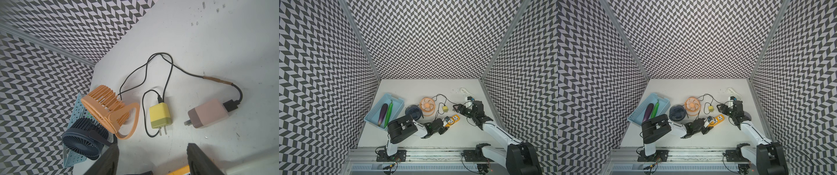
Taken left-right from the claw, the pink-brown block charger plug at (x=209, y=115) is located 8.4 centimeters to the right.
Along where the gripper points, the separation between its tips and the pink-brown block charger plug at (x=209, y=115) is 4.5 centimeters.
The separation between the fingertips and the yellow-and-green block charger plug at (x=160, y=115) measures 10.7 centimeters.
